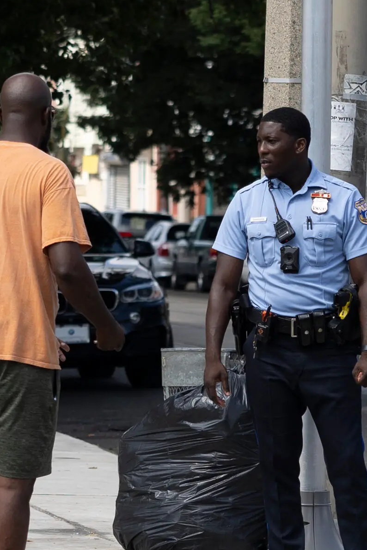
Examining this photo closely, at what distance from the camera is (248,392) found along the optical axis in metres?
10.5

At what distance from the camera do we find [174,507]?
40.0ft

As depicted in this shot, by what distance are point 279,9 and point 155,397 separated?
1340 cm

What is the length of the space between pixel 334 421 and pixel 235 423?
1.90 meters

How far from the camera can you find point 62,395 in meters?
24.5

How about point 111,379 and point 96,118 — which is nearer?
point 111,379

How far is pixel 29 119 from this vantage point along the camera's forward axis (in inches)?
353

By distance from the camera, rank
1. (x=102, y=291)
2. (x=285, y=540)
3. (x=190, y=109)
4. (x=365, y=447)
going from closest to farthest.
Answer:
1. (x=285, y=540)
2. (x=365, y=447)
3. (x=102, y=291)
4. (x=190, y=109)

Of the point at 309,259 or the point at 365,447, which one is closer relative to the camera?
the point at 309,259

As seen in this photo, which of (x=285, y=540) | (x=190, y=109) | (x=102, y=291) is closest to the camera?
(x=285, y=540)

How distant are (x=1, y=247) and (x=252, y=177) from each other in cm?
5846

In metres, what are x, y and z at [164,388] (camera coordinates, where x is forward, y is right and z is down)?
(12.78, -0.08, 0.50)

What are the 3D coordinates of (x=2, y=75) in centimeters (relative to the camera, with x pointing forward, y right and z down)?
(2459, -155, -171)

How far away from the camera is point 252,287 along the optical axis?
409 inches

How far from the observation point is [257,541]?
40.3ft

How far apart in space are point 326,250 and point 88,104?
62.2 m

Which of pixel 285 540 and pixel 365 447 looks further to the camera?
pixel 365 447

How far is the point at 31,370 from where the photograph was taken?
8.72 metres

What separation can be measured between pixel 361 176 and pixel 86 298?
4062 mm

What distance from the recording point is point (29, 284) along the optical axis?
8.68m

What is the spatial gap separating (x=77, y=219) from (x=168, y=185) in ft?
208

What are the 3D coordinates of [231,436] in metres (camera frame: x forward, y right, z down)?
(12.08, 0.20, 0.68)

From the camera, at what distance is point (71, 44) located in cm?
3082
